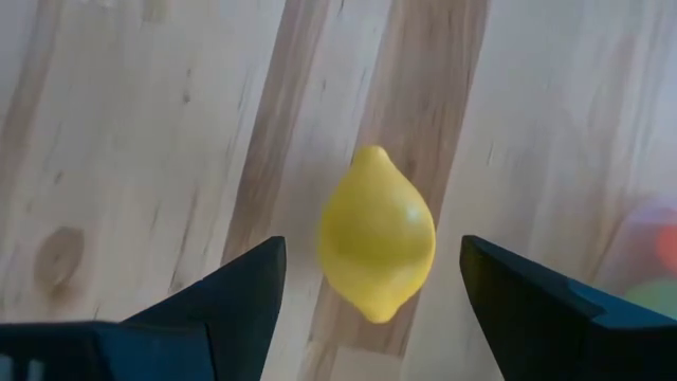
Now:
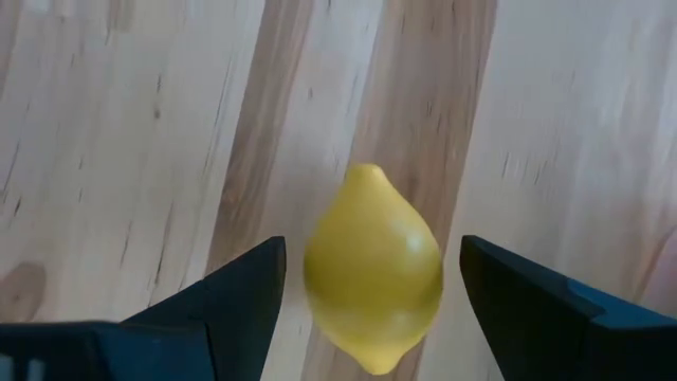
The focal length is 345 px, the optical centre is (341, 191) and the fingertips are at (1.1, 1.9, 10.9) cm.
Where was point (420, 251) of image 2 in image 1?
[417, 220]
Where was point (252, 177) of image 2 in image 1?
[270, 157]
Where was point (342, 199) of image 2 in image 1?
[351, 176]
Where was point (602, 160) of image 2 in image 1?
[570, 156]
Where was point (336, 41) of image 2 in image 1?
[348, 40]
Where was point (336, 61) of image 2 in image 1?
[347, 57]
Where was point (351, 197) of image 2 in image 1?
[359, 174]
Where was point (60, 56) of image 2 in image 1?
[100, 43]
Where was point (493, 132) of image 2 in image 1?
[480, 127]
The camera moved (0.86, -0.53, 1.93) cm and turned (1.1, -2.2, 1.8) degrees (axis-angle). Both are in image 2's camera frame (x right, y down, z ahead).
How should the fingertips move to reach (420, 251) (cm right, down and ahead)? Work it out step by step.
Match in image 1: (417, 220)
Lens distortion: small
Without the rotation = (417, 220) rotated by (-1.1, 2.2, -1.8) degrees = (432, 224)
Parallax in y = 224 - 251 = -27 px
Pixels from centre = 224 - 191 = 33 px
Depth = (focal length × move down - pixels from centre × move ahead) / parallax = (345 × (-0.53) - 33 × 1.93) / (-27) = (-182.85 - 63.69) / (-27) = -246.54 / (-27) = 9.1 cm
Right of the camera = (x - centre x) × depth / focal length = (420 - 341) × 9.1 / 345 = 2.1 cm
Down from the camera = (y - centre y) × depth / focal length = (251 - 191) × 9.1 / 345 = 1.6 cm
Offset = (right, down, depth) - fingertips = (2.1, 1.6, 9.1) - (1.1, 1.9, 10.9) = (1.0, -0.3, -1.8) cm
Would closing now pinch that exact spot? yes
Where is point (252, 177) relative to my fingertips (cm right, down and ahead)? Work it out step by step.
Match in image 1: (270, 157)
Lens distortion: small
Without the rotation = (270, 157) rotated by (-1.1, 2.2, -1.8) degrees = (283, 166)
Parallax in x = 283 - 252 = 31 px
Pixels from centre = 283 - 341 = -58 px
Depth = (focal length × move right - pixels from centre × move ahead) / parallax = (345 × 0.86 - (-58) × 1.93) / 31 = (296.7 - (-111.94)) / 31 = 408.64 / 31 = 13.2 cm
Right of the camera = (x - centre x) × depth / focal length = (252 - 341) × 13.2 / 345 = -3.4 cm
Down from the camera = (y - centre y) × depth / focal length = (177 - 191) × 13.2 / 345 = -0.5 cm
Offset = (right, down, depth) - fingertips = (-3.4, -0.5, 13.2) - (1.1, 1.9, 10.9) = (-4.5, -2.4, 2.3) cm
Would closing now pinch that exact spot? no
